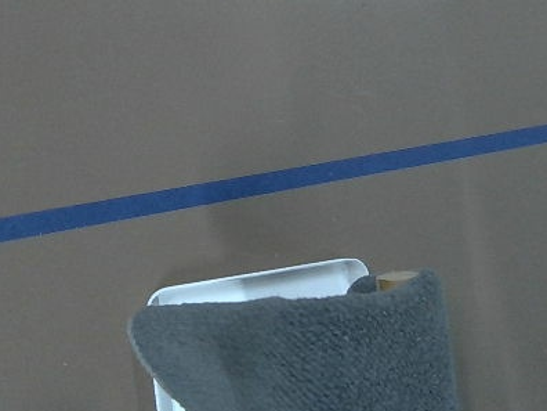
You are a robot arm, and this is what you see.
What depth would a depth sensor at the camera report for pixel <15, 282>?
(A) 27.9 cm (B) 50.6 cm
-> A
Which one's further back, pixel <525, 260> or pixel <448, 404>?
(A) pixel <448, 404> (B) pixel <525, 260>
-> B
In this picture, how far from the camera is pixel <102, 139>?
(A) 16.4 cm (B) 29.0 cm
-> B
How far off is pixel <15, 282> from pixel <448, 404>?
(A) 35.8 cm (B) 18.3 cm
-> B
What depth would a depth sensor at the camera report for pixel <282, 204>?
(A) 7.4 cm (B) 63.7 cm (C) 31.0 cm (D) 15.1 cm
-> C
Say the depth of pixel <517, 354>.
(A) 34.1 cm (B) 16.9 cm
-> A
Tell me how far into the scene pixel <410, 186> sits, measured from the camera.
(A) 62.7 cm (B) 32.8 cm (C) 17.2 cm (D) 9.0 cm
-> B
